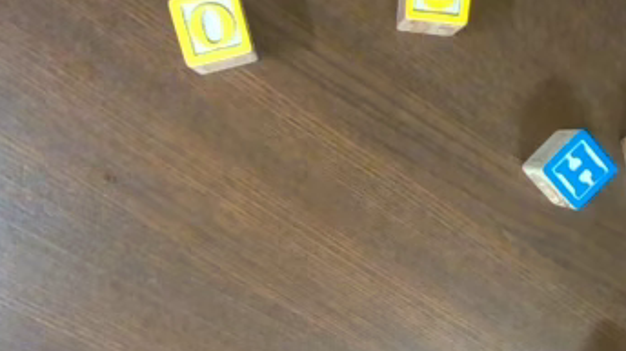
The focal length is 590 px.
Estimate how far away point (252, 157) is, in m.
0.31
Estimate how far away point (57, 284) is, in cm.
30.5
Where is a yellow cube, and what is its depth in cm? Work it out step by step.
Position in the image: (210, 24)
Edges: (178, 40), (244, 20)
Size in pixels = sqrt((244 - 178)^2 + (40 - 20)^2) = 69 px
Actual size ≈ 3.1 cm
Depth = focal length * actual size / size in pixels = 590 * 3.1 / 69 = 26.5 cm
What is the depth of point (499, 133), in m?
0.32
